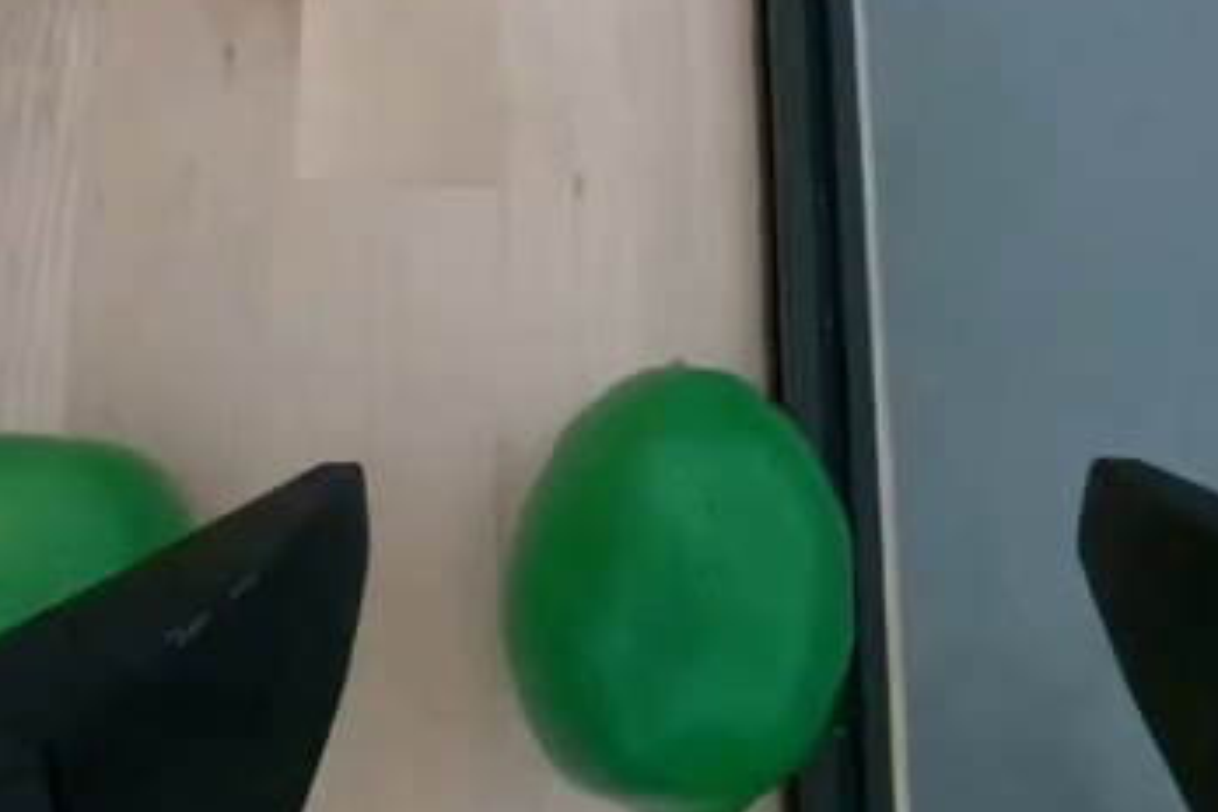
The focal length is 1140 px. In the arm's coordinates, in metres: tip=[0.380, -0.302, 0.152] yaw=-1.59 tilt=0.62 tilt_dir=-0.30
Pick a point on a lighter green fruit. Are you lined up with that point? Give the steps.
Lighter green fruit: pixel (1, 544)
Spot straight below the gripper: (558, 543)
Gap right in the image ≈ -0.100 m
Gap up in the image ≈ -0.001 m
Image right, in the arm's axes = (cos(yaw), sin(yaw)) = (cos(-1.59), sin(-1.59)) = (-0.019, -1.000)
Image up, in the arm's axes = (-sin(yaw), cos(yaw)) = (1.000, -0.019)
Move = gap right * image right + gap up * image up = -0.100 * (-0.019, -1.000) + (-0.001) * (1.000, -0.019) = (0.001, 0.100) m
Goal = tip + move = (0.380, -0.302) + (0.001, 0.100) = (0.381, -0.202) m
Distance to move = sqrt(0.001^2 + 0.100^2) = 0.100 m
Lined up (within 0.02 m)? 0.100 >= 0.02, so no
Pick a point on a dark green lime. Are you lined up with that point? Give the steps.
Dark green lime: pixel (680, 593)
Spot straight below the gripper: (558, 543)
Gap right in the image ≈ 0.020 m
Gap up in the image ≈ -0.009 m
Image right, in the arm's axes = (cos(yaw), sin(yaw)) = (cos(-1.59), sin(-1.59)) = (-0.019, -1.000)
Image up, in the arm's axes = (-sin(yaw), cos(yaw)) = (1.000, -0.019)
Move = gap right * image right + gap up * image up = 0.020 * (-0.019, -1.000) + (-0.009) * (1.000, -0.019) = (-0.009, -0.020) m
Goal = tip + move = (0.380, -0.302) + (-0.009, -0.020) = (0.371, -0.322) m
Distance to move = sqrt((-0.009)^2 + (-0.020)^2) = 0.022 m
Lined up (within 0.02 m)? 0.022 >= 0.02, so no
